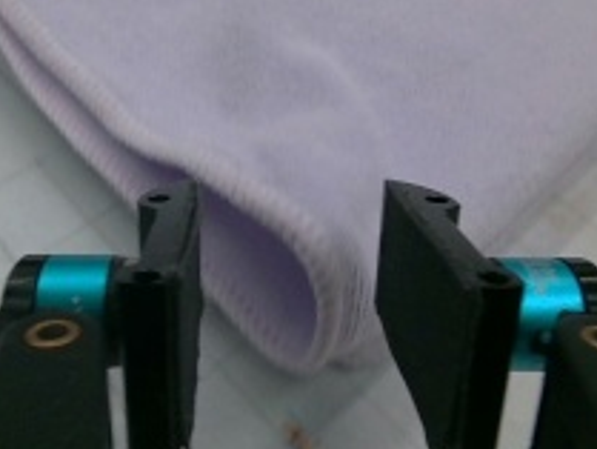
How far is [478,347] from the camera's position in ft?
0.250

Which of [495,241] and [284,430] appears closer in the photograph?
[284,430]

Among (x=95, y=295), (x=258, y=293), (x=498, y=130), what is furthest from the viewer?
(x=498, y=130)

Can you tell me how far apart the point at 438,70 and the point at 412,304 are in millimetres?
107

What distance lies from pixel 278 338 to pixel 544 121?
0.328 feet

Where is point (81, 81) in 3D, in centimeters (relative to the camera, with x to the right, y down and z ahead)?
(-5.3, -3.5, 14.4)

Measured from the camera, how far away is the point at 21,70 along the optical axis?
15.3 cm

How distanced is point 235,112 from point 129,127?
0.113 ft

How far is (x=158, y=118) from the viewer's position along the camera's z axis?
0.147 m

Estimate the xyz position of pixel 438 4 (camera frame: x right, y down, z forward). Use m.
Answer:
(0.042, -0.068, 0.194)

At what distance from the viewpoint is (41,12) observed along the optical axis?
159 mm

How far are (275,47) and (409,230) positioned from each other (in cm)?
9.7

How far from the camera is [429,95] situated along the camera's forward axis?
0.573ft

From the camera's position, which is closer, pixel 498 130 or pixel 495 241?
pixel 495 241

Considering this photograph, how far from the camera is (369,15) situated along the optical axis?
0.610 ft

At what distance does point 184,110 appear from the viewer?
0.155 metres

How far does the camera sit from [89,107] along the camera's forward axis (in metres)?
0.143
